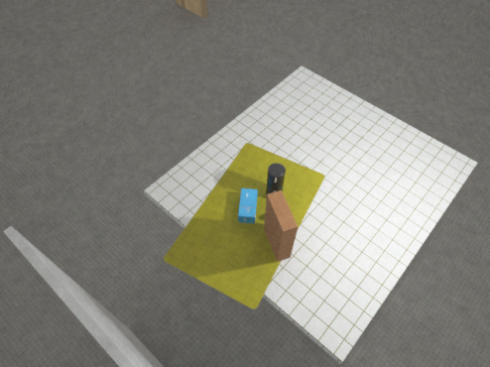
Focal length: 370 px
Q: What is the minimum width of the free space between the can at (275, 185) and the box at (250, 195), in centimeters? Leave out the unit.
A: 2.9
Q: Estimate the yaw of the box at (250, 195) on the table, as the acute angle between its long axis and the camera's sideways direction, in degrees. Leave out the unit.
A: 85
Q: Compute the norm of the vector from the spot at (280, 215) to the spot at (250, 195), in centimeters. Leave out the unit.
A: 23.5
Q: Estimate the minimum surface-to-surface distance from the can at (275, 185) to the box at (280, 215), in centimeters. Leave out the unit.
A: 8.9
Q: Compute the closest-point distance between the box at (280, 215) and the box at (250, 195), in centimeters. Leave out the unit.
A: 3.2
